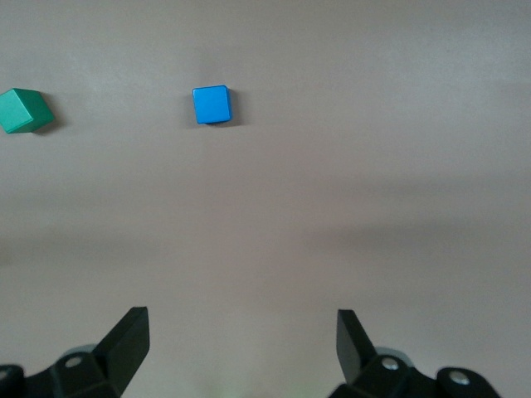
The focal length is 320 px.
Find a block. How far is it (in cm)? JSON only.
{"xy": [25, 111], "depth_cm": 45.8}
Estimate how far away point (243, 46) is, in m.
0.49
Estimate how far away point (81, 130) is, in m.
0.52
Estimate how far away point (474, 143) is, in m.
0.53
